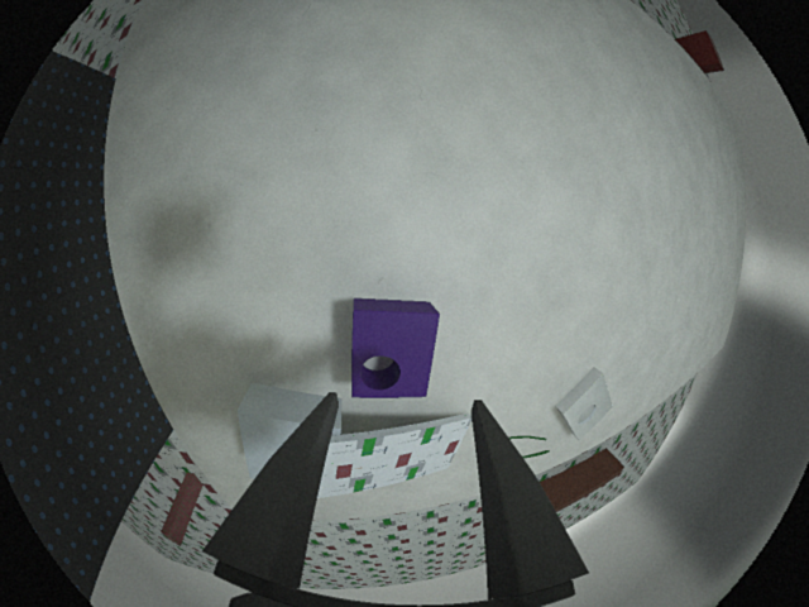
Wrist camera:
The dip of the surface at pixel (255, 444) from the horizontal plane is 0°.
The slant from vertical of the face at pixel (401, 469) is 73°.
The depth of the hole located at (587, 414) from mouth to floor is 0.4 cm.
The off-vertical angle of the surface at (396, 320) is 90°.
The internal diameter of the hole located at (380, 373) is 2.8 cm.
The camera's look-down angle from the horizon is 70°.
